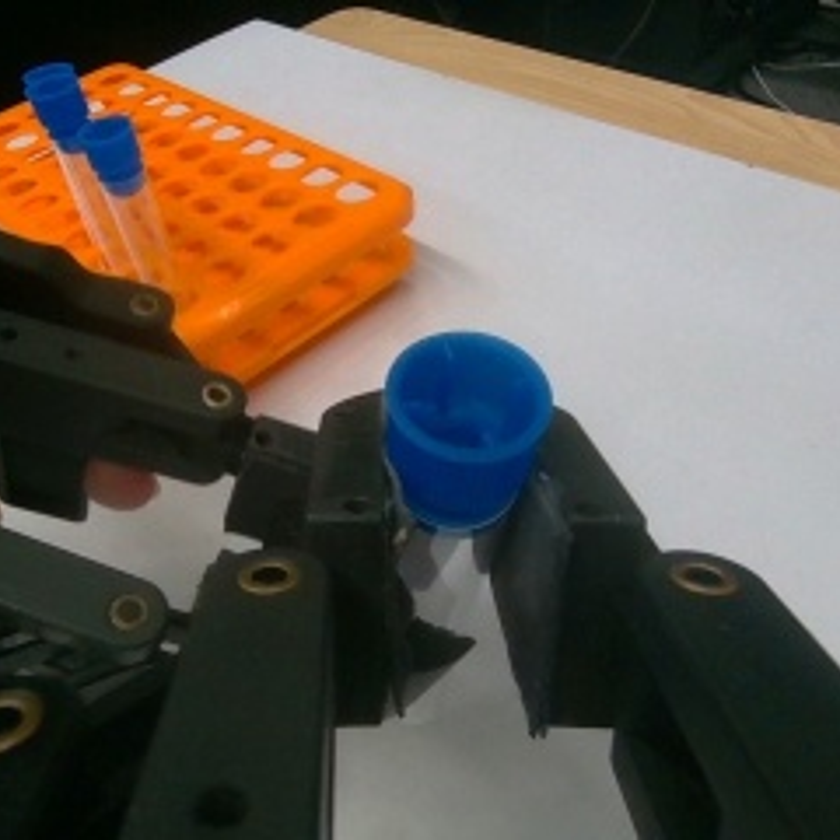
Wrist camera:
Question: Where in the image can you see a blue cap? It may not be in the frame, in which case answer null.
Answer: x=467, y=428

